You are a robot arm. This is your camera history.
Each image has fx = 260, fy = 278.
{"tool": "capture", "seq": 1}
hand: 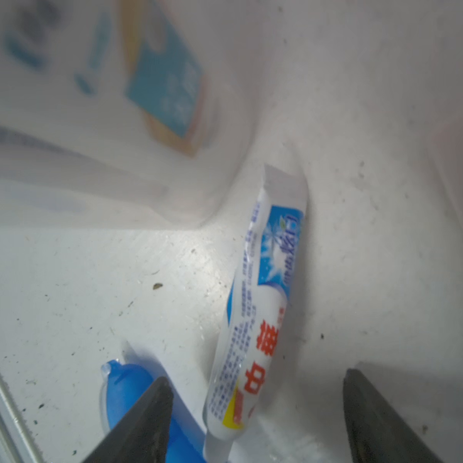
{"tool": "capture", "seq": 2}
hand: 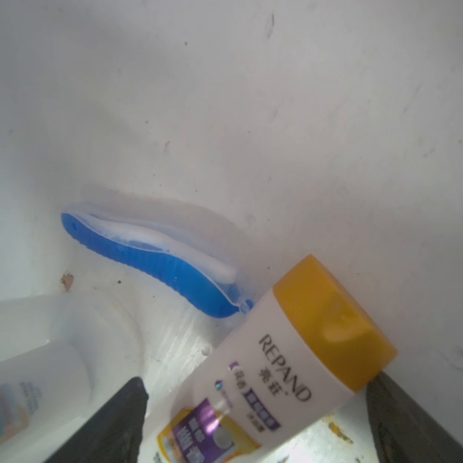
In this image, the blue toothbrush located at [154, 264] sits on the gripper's left.
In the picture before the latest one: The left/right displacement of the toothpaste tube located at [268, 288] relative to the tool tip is 0.8 cm right.
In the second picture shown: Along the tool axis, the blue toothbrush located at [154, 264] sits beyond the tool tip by 3.4 cm.
